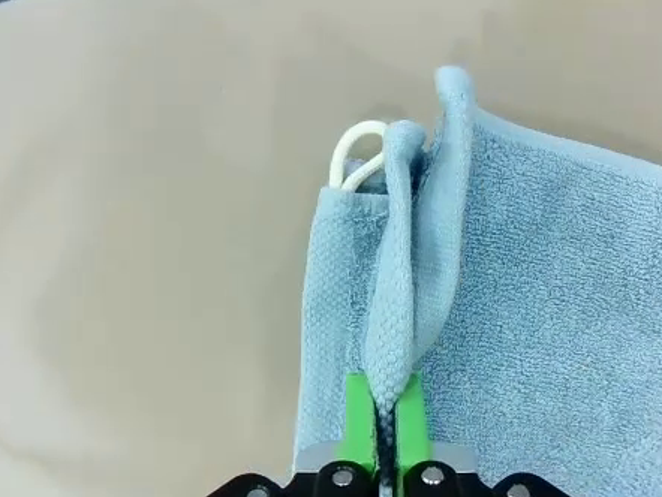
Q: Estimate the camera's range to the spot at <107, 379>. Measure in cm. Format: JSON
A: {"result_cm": 27.3}
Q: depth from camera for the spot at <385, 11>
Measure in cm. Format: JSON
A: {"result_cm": 21.2}
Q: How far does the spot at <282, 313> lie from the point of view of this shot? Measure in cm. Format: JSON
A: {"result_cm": 23.8}
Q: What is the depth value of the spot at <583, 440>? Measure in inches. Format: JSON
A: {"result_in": 6.9}
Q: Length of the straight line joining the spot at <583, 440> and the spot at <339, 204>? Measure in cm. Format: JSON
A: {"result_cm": 12.3}
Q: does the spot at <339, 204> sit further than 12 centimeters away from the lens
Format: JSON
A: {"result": true}
